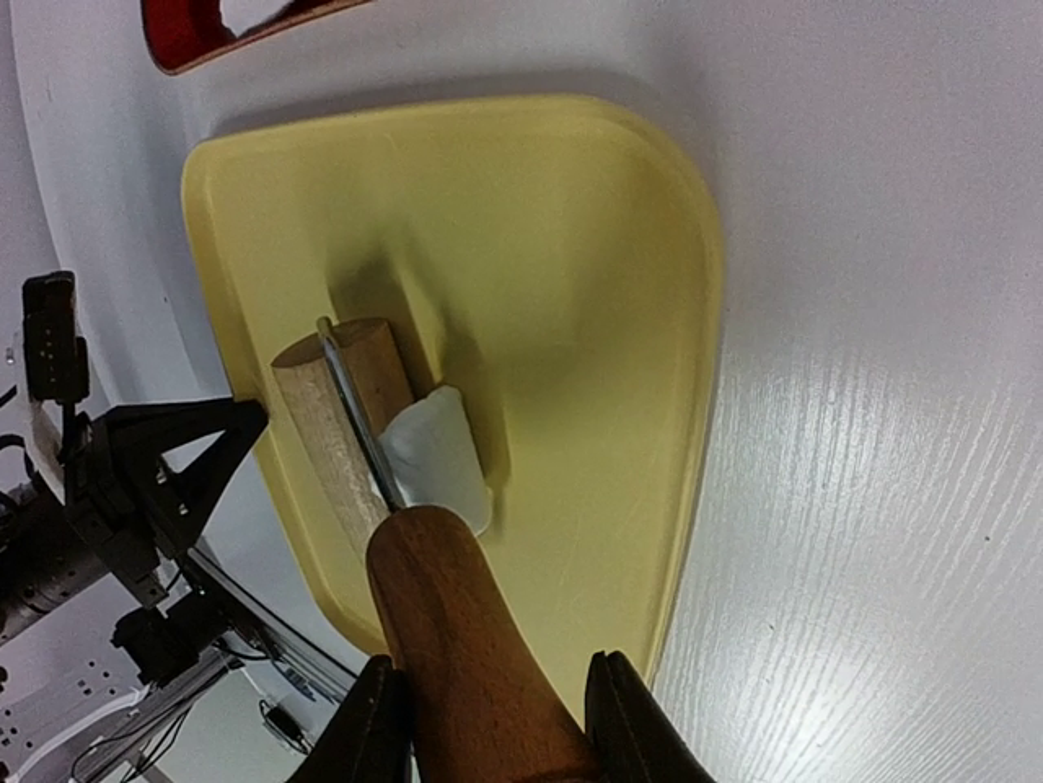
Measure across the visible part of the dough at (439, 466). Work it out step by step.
Actual span ~ 2.6 cm
Endpoints: (394, 480), (477, 455)
Span in pixels = sqrt((477 - 394)**2 + (480 - 455)**2) = 87 px
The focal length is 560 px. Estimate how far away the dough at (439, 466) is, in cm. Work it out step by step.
Distance from the camera = focal length * actual span / span in pixels = 560 * 2.6 / 87 = 16.7 cm
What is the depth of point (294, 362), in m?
0.16
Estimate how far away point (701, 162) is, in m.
0.10
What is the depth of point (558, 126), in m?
0.12
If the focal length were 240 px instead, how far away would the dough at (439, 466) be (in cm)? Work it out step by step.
Distance from the camera = focal length * actual span / span in pixels = 240 * 2.6 / 87 = 7.2 cm
